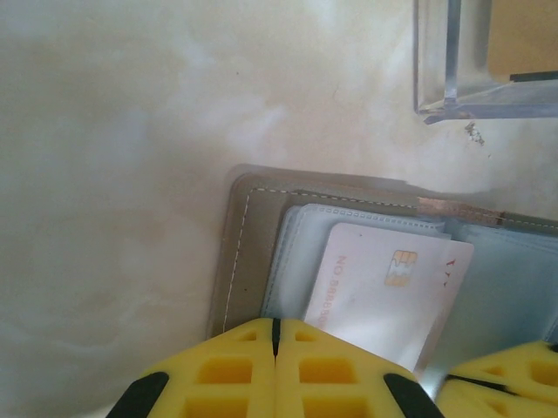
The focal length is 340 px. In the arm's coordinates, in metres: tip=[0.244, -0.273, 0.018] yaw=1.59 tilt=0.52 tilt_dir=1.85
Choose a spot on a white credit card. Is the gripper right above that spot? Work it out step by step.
White credit card: pixel (386, 287)
Spot straight below the gripper: (264, 323)
Gap right in the picture ≈ 0.045 m
Gap up in the picture ≈ 0.001 m
Picture right, in the arm's axes = (cos(yaw), sin(yaw)) = (cos(1.59), sin(1.59)) = (-0.019, 1.000)
Picture up, in the arm's axes = (-sin(yaw), cos(yaw)) = (-1.000, -0.019)
Move = gap right × picture right + gap up × picture up = 0.045 × (-0.019, 1.000) + 0.001 × (-1.000, -0.019) = (-0.002, 0.045) m
New position = tip + move = (0.244, -0.273) + (-0.002, 0.045) = (0.242, -0.228) m
Distance to move = √((-0.002)² + 0.045²) = 0.045 m
Lined up (within 0.02 m)? 0.045 ≥ 0.02, so no
